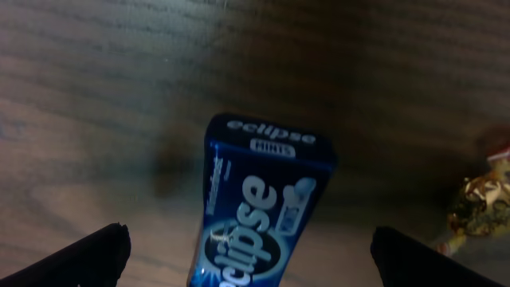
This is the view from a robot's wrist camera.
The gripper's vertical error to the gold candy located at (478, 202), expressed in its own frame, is 1.6 centimetres up.
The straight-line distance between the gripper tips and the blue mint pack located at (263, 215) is 2.2 centimetres.
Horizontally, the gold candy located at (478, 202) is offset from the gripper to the right.
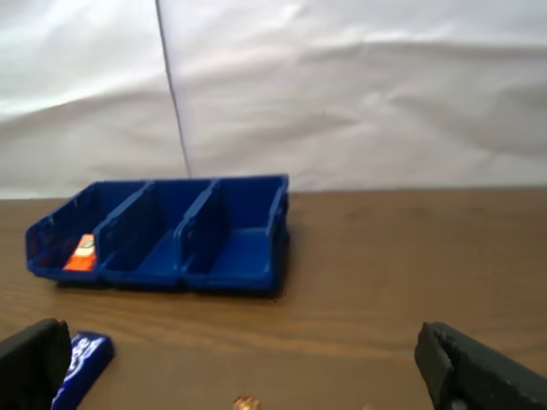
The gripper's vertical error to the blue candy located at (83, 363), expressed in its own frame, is 19.2 centimetres down.
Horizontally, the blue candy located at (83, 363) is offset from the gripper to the left.
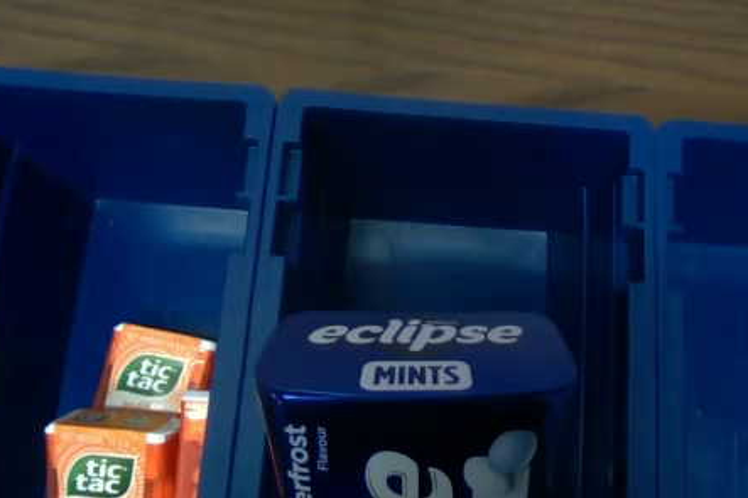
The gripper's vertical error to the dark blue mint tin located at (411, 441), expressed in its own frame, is 3.3 centimetres up.
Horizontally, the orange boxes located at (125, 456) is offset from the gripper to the left.
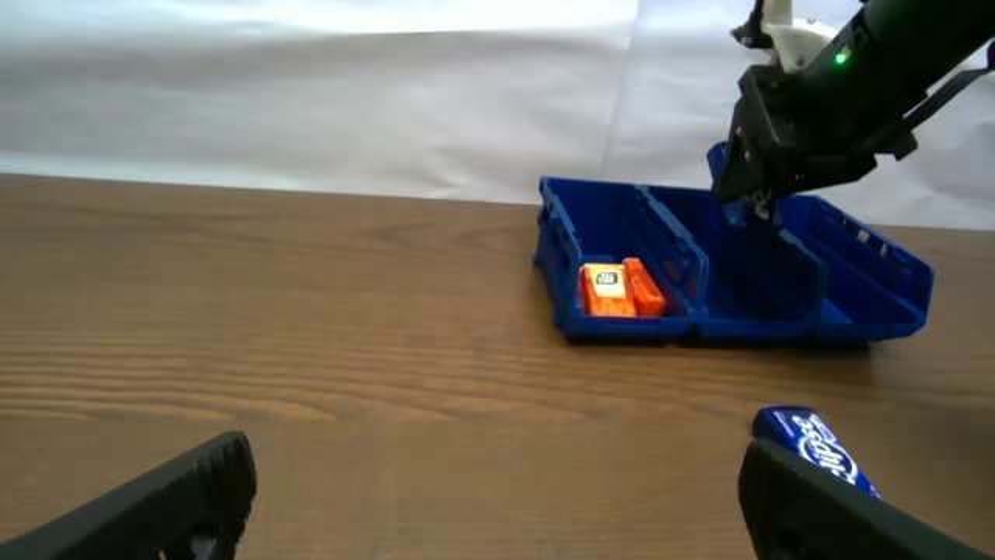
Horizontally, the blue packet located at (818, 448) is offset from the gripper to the right.
